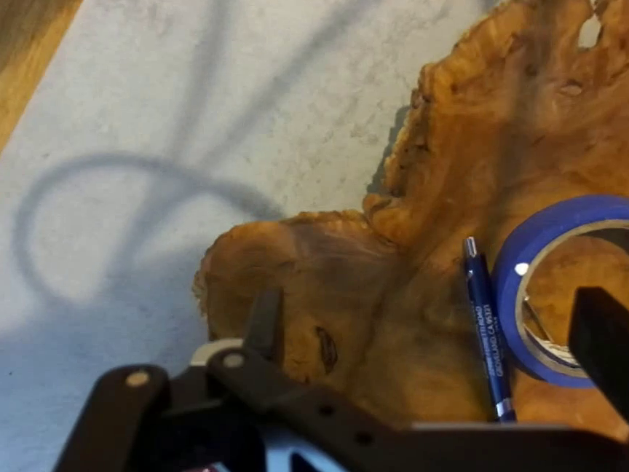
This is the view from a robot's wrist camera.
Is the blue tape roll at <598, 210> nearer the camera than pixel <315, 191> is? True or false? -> true
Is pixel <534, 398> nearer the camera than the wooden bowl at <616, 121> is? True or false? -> false
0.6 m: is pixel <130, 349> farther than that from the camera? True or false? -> false
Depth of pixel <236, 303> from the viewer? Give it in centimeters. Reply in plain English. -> Looking through the camera, pixel <236, 303> is about 22.9 cm away.
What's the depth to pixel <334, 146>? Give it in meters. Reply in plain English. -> The camera is separated from pixel <334, 146> by 0.266 m.
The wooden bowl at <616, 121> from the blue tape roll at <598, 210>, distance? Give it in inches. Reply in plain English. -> Straight-line distance, the wooden bowl at <616, 121> to the blue tape roll at <598, 210>: 1.5 in.
